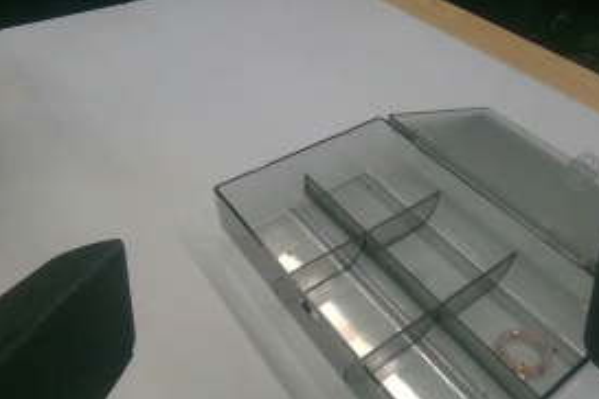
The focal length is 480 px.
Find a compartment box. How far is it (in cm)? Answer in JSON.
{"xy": [420, 231], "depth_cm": 30.2}
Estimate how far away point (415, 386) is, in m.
0.23
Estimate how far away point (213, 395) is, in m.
0.23
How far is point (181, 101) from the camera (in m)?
0.40
